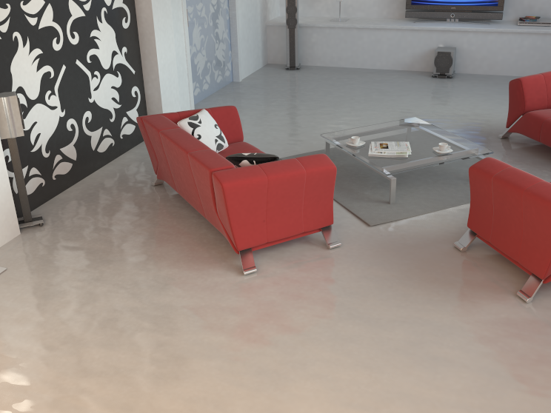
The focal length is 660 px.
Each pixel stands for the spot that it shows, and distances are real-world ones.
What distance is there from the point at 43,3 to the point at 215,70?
367 centimetres

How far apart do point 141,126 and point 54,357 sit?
244 cm

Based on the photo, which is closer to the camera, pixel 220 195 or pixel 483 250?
pixel 220 195

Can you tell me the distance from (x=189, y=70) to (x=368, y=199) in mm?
3372

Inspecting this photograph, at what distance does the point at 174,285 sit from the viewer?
4496 mm

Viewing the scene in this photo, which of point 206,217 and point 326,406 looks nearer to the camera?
point 326,406

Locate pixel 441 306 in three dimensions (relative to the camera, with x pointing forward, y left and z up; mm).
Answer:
(4193, -1043, -633)

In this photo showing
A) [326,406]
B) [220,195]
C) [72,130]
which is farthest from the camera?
[72,130]

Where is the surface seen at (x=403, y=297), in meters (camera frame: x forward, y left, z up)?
(4.30, -0.83, -0.59)

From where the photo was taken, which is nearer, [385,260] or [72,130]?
[385,260]

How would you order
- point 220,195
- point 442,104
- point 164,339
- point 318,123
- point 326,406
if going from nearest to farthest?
point 326,406
point 164,339
point 220,195
point 318,123
point 442,104

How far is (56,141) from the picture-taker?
5.84 metres

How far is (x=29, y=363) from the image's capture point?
377cm

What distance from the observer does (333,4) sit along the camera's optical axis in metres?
10.3

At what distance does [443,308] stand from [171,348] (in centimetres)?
171

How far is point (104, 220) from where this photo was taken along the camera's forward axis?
17.9 feet

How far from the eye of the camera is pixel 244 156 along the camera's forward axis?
15.6 feet

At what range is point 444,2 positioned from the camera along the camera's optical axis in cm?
952

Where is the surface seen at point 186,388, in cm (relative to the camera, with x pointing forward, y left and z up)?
(355, 48, -98)

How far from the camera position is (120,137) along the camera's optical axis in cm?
679

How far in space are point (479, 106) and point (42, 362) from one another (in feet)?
19.9

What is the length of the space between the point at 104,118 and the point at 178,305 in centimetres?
290

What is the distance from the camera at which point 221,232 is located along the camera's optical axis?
189 inches
